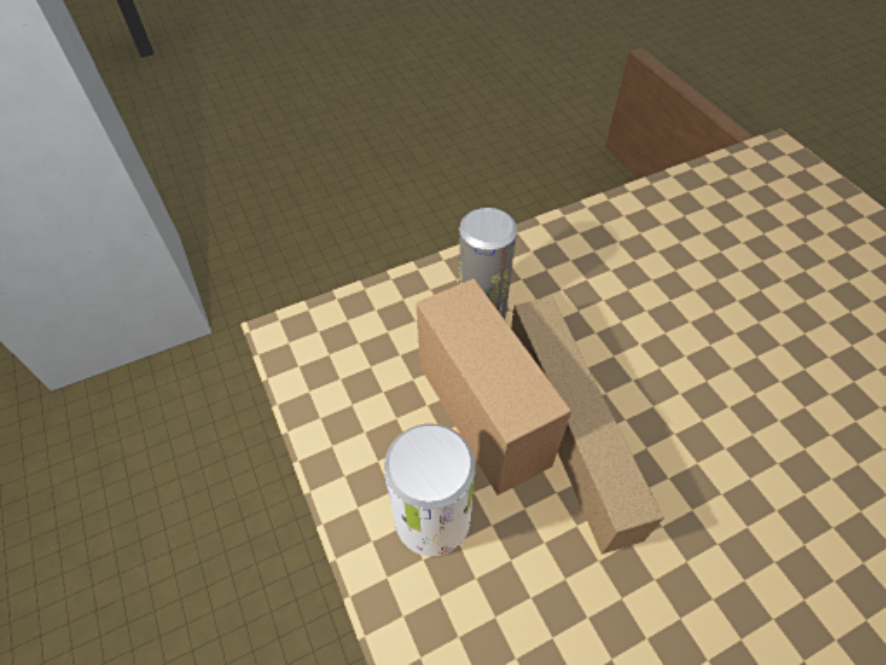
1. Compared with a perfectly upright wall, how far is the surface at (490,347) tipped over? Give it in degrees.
90°.
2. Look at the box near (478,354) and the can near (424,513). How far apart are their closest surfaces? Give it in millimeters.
28 mm.
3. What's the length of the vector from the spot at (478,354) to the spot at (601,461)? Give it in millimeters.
134 mm.
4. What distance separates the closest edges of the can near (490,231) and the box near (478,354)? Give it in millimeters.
18 mm.
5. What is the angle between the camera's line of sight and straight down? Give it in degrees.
36°.
